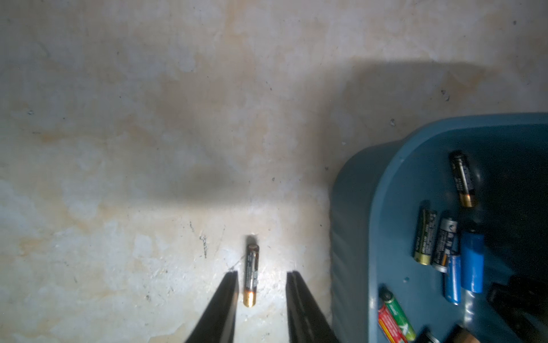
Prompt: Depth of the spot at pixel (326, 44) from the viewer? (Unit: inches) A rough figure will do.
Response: The camera is 6 in from the spot at pixel (326, 44).

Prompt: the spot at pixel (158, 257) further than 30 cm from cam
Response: no

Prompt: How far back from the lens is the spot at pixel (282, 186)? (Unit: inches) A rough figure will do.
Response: 6 in.

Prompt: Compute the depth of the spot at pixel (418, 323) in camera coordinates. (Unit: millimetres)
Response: 173 mm from the camera.

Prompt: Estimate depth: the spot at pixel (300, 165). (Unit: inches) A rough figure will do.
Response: Close to 6 in.

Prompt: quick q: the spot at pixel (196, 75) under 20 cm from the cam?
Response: yes

